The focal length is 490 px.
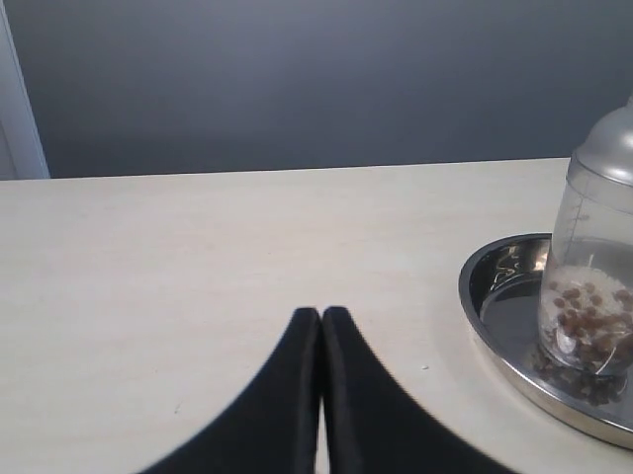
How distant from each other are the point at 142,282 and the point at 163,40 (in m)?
0.577

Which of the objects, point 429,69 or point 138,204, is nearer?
point 138,204

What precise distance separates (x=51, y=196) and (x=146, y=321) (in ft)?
1.031

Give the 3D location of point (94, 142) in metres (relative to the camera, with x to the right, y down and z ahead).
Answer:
(-0.437, -0.144, 0.973)

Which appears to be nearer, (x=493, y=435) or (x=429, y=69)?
(x=493, y=435)

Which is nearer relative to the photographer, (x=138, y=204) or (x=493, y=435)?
(x=493, y=435)

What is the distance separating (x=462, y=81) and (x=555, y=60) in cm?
19.3

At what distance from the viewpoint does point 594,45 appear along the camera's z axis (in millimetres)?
993

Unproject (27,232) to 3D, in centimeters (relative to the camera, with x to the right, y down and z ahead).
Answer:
(-32.8, 2.0, 56.0)

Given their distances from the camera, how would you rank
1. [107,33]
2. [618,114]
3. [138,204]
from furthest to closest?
[107,33]
[138,204]
[618,114]

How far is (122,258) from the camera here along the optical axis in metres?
0.515

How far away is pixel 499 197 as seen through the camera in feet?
2.120

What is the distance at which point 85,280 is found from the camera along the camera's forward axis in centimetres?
47.9

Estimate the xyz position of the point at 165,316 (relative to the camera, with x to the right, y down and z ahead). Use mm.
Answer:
(-132, 90, 433)

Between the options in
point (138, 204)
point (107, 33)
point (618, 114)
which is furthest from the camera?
point (107, 33)

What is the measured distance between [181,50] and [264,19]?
0.164m

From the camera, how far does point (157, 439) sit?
324 millimetres

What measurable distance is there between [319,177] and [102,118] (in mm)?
506

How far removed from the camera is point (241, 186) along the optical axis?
0.675m

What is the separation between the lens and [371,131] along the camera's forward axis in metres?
1.023

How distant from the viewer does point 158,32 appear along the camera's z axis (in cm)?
88.6

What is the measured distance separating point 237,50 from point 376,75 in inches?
10.71

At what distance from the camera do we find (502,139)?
107.2cm
